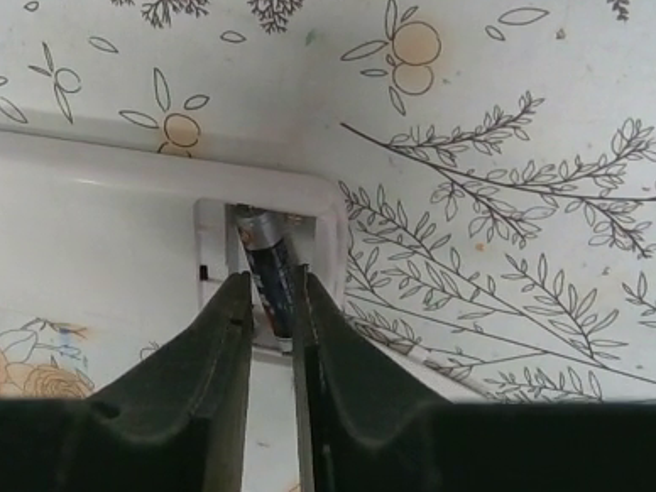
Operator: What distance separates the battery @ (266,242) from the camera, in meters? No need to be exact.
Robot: 0.16 meters
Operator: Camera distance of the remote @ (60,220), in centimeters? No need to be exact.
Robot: 16 centimeters
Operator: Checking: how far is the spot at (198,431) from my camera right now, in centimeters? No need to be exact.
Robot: 6 centimeters
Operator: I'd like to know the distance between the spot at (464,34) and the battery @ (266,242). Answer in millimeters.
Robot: 65 millimeters
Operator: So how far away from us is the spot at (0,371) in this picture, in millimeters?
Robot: 229 millimeters
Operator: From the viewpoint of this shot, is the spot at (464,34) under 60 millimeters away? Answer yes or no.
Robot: no
